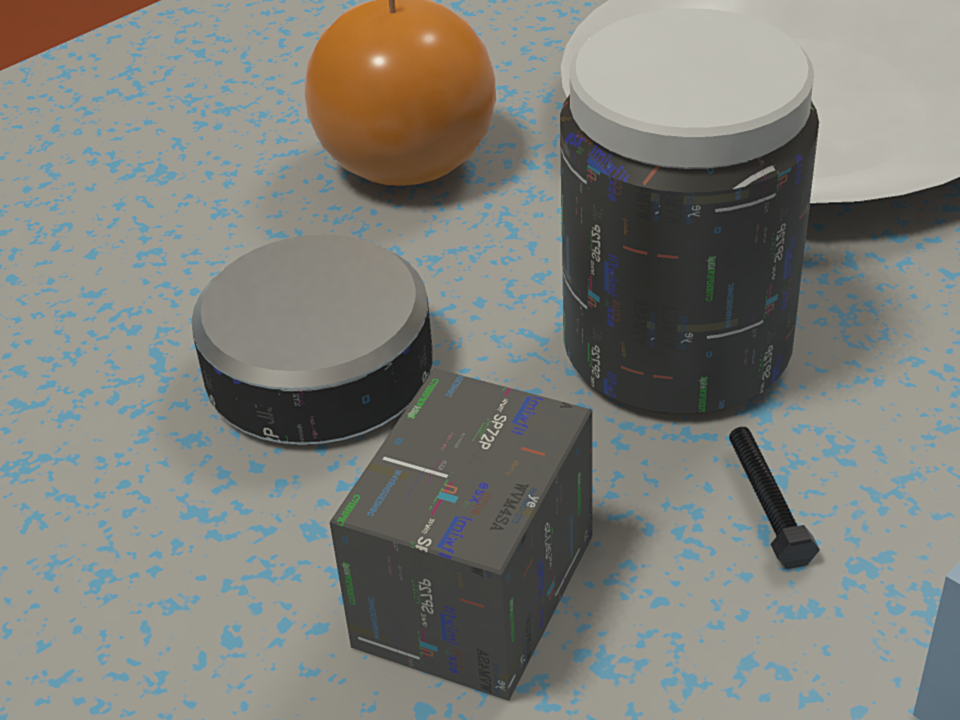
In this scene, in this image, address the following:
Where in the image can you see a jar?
(685, 207)

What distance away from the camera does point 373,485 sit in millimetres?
434

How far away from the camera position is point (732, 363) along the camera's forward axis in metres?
0.514

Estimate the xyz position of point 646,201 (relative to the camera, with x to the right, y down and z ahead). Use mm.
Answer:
(52, -50, 471)

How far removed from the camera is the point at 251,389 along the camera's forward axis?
51.4cm

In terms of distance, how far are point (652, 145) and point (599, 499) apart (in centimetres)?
12.2

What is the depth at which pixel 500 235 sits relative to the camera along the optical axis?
61.9 cm

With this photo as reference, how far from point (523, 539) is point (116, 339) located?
0.230 m

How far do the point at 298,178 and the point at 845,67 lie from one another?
0.258m

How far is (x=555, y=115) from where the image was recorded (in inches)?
26.98

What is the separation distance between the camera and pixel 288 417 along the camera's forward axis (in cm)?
51.9

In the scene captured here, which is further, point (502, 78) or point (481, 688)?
point (502, 78)

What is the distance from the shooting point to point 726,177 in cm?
46.5

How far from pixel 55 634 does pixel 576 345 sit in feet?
0.663

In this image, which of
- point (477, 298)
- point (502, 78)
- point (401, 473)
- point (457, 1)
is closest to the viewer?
point (401, 473)

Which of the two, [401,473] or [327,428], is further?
[327,428]

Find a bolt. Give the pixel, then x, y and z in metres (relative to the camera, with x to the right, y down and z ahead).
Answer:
(786, 530), at (0.097, 0.054, 0.475)

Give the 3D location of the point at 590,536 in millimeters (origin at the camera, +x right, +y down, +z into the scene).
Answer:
(36, 58, 490)

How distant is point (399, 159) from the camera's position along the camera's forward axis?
24.11 inches
